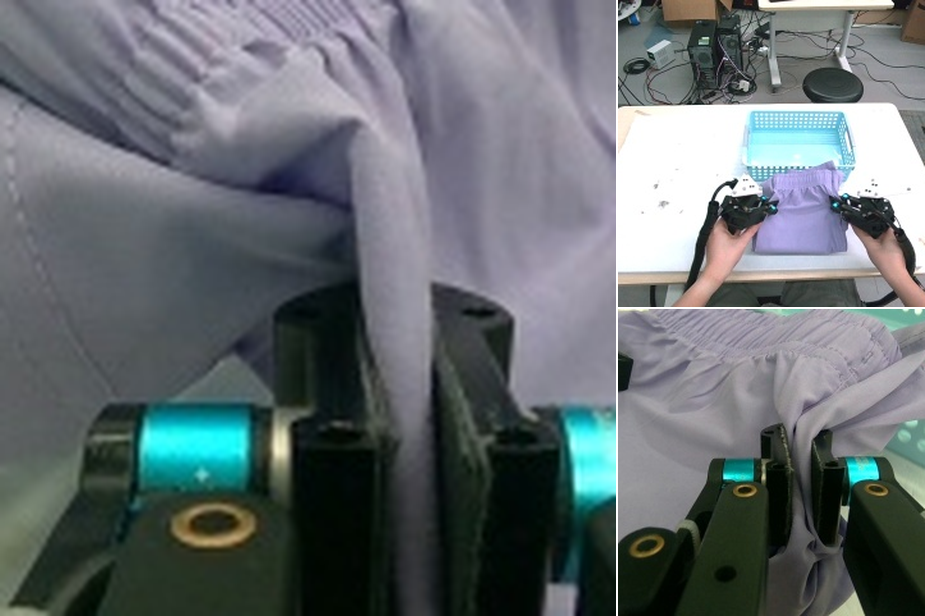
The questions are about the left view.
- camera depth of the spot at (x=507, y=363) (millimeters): 101
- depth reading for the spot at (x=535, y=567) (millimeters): 82
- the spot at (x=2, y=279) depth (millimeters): 116
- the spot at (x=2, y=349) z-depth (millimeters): 122
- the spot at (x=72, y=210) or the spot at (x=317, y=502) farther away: spot at (x=72, y=210)
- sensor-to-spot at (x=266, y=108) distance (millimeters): 102
